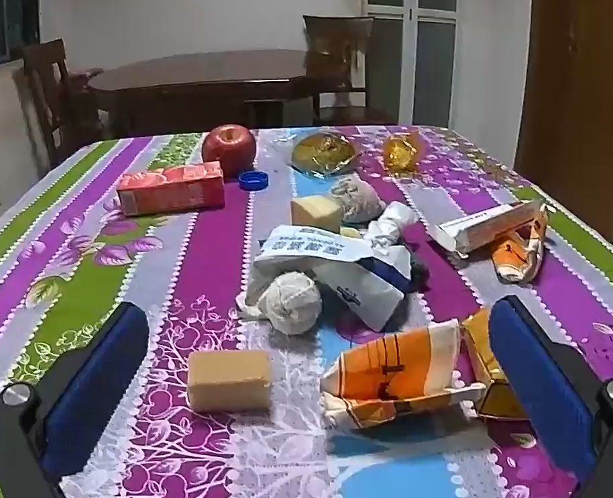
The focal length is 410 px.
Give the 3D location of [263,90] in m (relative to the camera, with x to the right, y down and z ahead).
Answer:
(-0.148, -0.527, 1.304)

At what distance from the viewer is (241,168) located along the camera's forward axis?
579 mm

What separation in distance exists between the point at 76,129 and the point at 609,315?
245.6cm

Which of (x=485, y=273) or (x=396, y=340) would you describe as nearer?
(x=396, y=340)

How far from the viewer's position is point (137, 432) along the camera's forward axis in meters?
0.225

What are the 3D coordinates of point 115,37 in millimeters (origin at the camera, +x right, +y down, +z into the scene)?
(-1219, -1276, 2126)

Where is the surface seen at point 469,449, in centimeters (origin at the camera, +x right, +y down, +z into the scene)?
(9.4, 12.2, 21.1)

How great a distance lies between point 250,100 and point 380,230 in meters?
1.102

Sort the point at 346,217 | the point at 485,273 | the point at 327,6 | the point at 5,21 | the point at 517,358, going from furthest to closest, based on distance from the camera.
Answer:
the point at 327,6 > the point at 5,21 > the point at 346,217 > the point at 485,273 > the point at 517,358

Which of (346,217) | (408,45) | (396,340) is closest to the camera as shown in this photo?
(396,340)

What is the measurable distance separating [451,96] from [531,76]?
30.46 inches

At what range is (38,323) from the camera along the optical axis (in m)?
0.301

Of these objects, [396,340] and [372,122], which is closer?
[396,340]

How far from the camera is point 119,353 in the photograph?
0.096m

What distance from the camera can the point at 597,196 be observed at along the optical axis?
1.798 meters

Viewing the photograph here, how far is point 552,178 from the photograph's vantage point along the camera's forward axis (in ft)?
7.145

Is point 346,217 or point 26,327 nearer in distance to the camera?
point 26,327

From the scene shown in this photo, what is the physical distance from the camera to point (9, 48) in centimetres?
161.0

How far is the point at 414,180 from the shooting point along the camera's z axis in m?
0.569

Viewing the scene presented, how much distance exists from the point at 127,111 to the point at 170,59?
2.780 ft

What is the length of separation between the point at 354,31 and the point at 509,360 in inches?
97.95

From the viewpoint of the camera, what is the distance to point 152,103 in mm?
1326

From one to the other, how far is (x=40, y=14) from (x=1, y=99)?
2.664 feet
